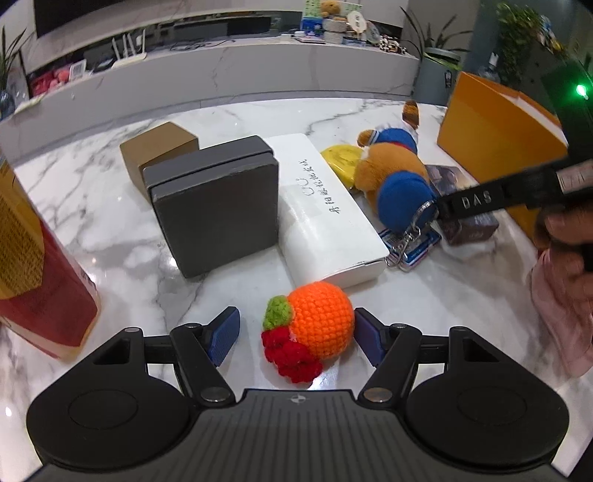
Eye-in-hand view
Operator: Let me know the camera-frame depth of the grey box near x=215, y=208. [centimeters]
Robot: 14.0 centimeters.
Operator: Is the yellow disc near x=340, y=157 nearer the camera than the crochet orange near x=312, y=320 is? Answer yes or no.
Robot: No.
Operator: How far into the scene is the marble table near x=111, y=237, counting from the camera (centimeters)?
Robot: 17.4 centimeters.
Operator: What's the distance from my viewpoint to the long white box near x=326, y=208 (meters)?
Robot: 0.164 meters.
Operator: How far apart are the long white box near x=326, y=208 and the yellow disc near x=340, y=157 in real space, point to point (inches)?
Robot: 3.1 inches.
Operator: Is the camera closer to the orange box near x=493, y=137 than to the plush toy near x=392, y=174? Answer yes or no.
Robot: No.
